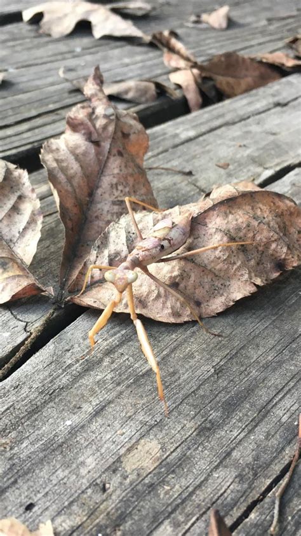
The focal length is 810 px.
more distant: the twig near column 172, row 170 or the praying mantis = twig
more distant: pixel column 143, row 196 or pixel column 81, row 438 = pixel column 143, row 196
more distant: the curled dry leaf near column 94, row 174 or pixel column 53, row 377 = curled dry leaf near column 94, row 174
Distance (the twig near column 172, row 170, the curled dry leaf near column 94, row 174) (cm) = 5
